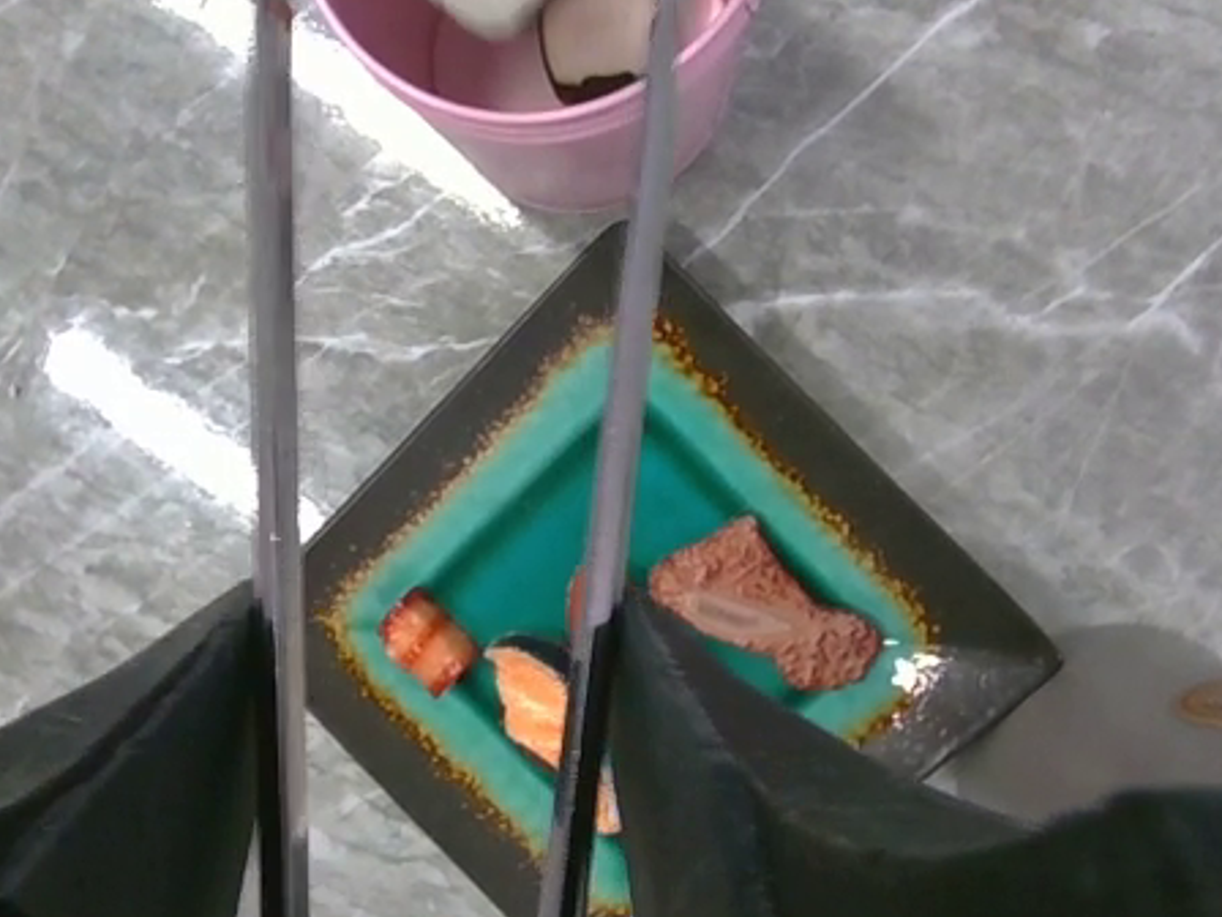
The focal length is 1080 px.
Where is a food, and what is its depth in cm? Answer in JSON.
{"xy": [724, 585], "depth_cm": 37.3}
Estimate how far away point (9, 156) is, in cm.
41.9
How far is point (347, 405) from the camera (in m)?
0.407
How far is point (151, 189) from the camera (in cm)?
41.1
